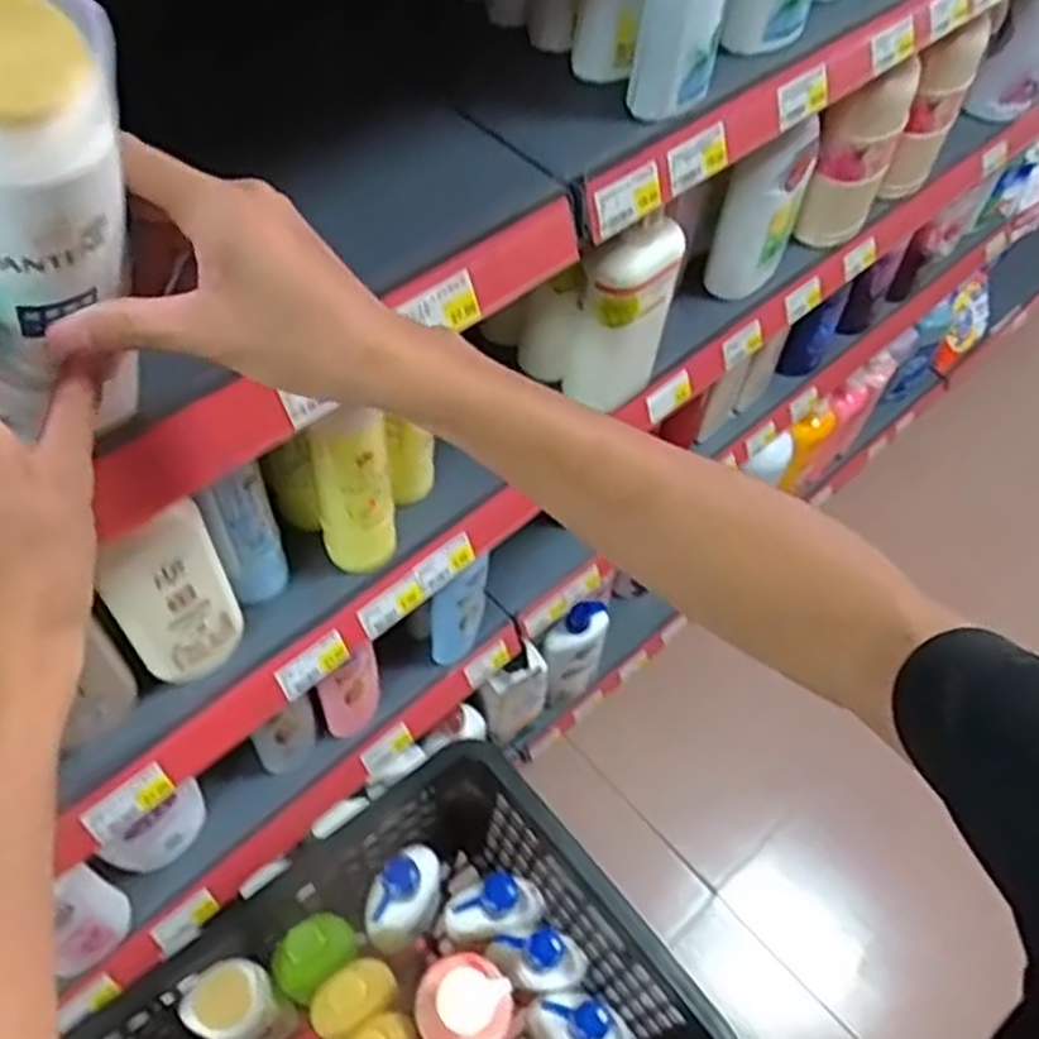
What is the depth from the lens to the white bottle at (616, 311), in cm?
80.8
